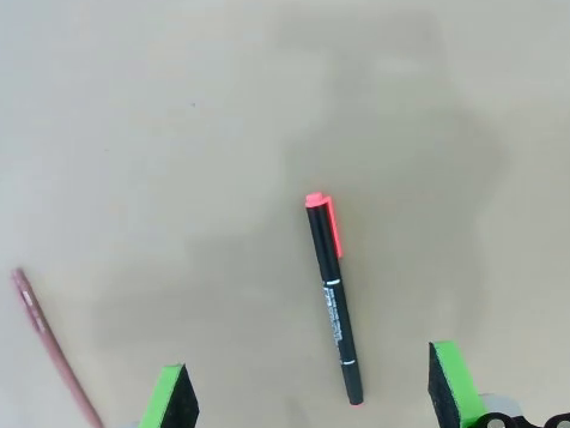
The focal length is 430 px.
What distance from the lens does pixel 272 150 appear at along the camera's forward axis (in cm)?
22.9

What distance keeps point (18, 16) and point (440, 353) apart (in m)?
0.301

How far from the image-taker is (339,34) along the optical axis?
211 millimetres

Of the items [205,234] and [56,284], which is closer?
[205,234]

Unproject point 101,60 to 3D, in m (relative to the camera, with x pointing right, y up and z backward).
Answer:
(-0.107, 0.090, -0.228)

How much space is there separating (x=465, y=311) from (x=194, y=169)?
17.6cm

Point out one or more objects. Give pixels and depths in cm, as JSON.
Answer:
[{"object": "pen", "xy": [332, 300], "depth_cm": 23.4}]

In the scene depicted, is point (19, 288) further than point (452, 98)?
Yes

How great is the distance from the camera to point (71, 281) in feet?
0.867

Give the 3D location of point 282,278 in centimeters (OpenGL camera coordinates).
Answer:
(-0.2, -3.7, -24.5)

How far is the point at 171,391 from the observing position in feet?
0.407

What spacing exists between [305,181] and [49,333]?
214mm

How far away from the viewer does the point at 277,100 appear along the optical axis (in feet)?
0.730

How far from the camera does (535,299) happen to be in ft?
0.750

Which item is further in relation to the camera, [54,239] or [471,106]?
[54,239]

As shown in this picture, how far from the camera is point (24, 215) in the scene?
0.258 meters

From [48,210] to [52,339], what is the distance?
9.7 centimetres

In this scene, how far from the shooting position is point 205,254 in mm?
248
